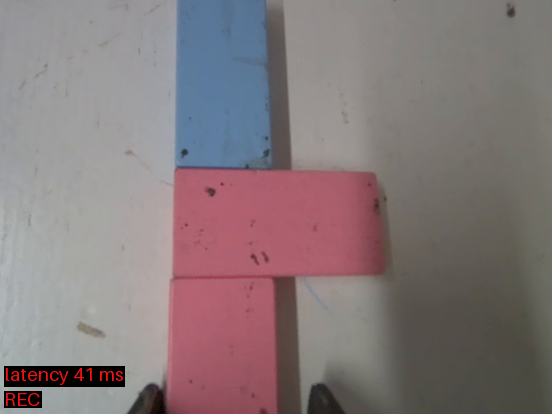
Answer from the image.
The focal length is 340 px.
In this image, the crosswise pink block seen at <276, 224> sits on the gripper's right.
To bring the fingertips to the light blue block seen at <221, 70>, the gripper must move 0.6 cm to the left, 7.6 cm up and 4.4 cm forward.
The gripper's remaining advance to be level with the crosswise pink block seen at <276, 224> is 2.0 cm.
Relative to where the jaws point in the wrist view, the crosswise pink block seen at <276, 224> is 4.2 cm up.
